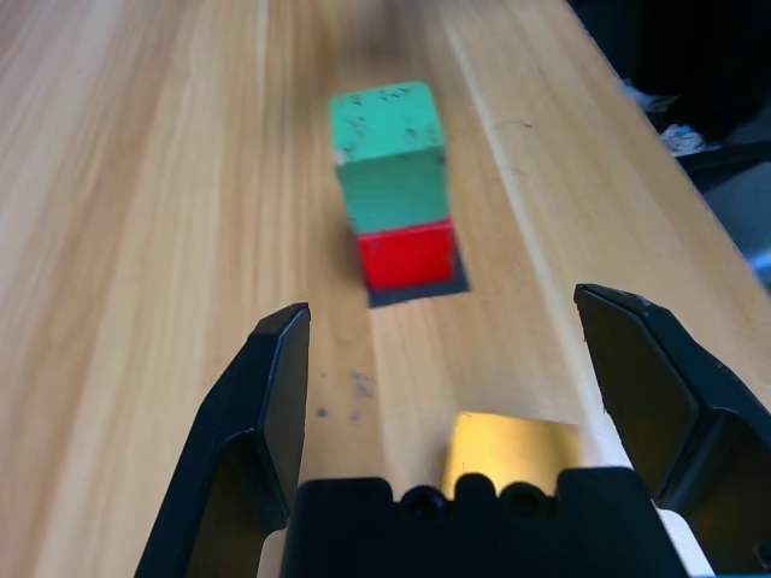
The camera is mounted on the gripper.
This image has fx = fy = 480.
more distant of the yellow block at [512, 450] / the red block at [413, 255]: The red block
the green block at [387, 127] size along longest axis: 5.7 cm
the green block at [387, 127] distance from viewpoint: 17.9 cm
